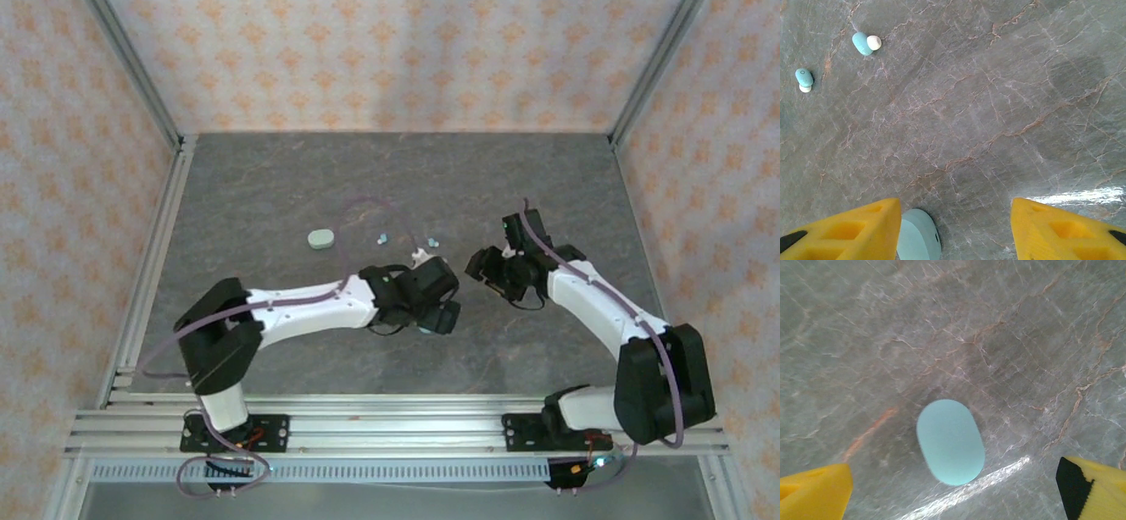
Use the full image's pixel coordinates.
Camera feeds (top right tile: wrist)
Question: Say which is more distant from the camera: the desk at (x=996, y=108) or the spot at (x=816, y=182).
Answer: The spot at (x=816, y=182), it's more distant.

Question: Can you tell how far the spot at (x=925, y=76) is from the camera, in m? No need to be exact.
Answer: The spot at (x=925, y=76) sits about 0.18 m away.

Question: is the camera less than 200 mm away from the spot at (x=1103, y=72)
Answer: Yes.

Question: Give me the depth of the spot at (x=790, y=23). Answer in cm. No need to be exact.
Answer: The camera is 25 cm from the spot at (x=790, y=23).

